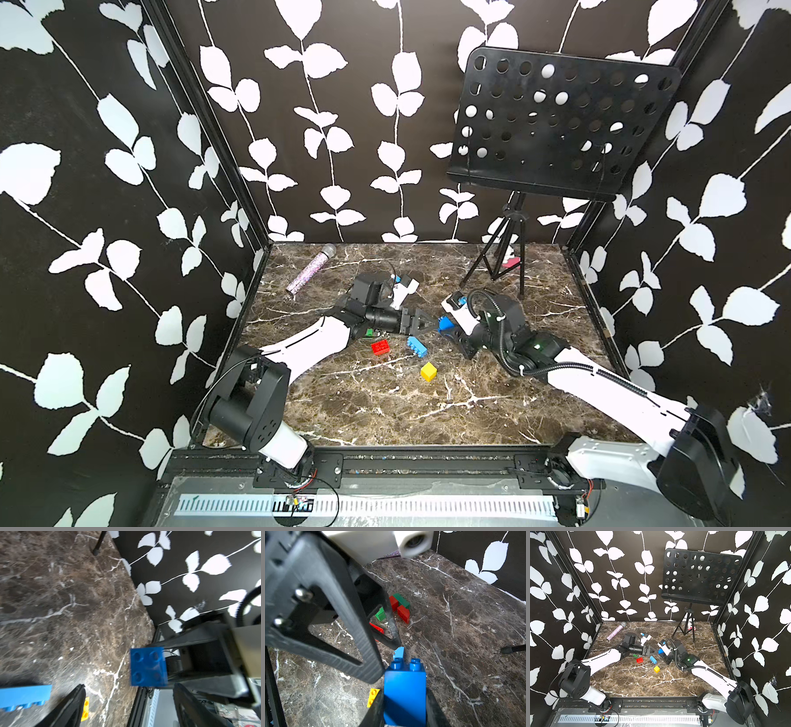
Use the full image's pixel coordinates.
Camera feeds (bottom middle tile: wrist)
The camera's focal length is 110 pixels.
The camera sees the dark green brick at 402,600 at a depth of thirty-five centimetres.
Along the camera's viewing axis, the blue brick at 404,683 is eight centimetres out.
The depth of the spot at 277,709 is twenty-six centimetres.
